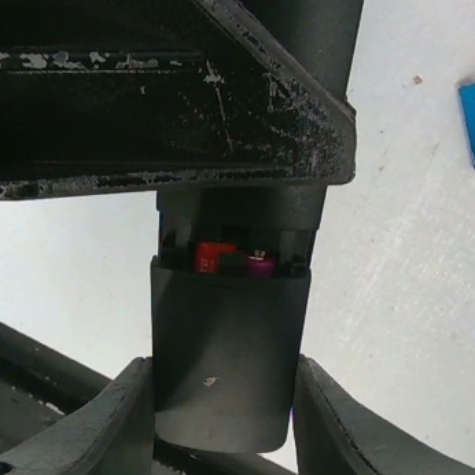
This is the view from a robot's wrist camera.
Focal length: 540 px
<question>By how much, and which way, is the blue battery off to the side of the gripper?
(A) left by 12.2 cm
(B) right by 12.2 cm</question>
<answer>(B)</answer>
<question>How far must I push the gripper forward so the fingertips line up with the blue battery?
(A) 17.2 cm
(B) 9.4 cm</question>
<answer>(A)</answer>
